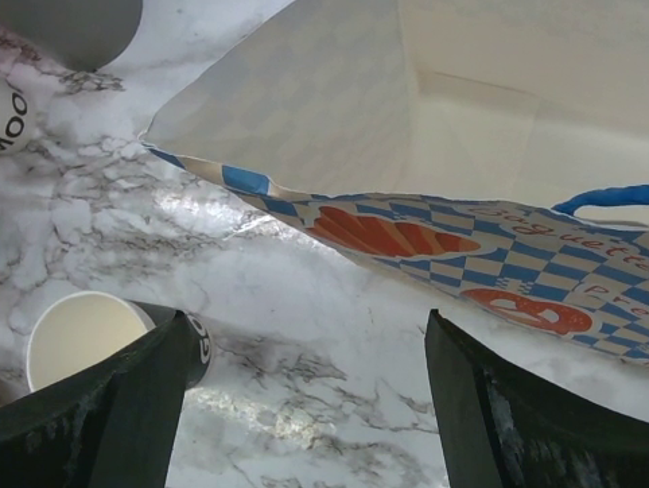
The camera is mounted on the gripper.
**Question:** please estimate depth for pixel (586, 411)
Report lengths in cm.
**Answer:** 8

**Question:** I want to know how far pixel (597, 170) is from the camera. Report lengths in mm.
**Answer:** 356

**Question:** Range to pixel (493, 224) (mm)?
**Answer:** 142

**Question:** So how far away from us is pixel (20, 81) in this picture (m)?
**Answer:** 0.49

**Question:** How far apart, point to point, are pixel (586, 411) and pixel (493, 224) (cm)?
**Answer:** 7

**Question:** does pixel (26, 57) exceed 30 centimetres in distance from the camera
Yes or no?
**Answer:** Yes.

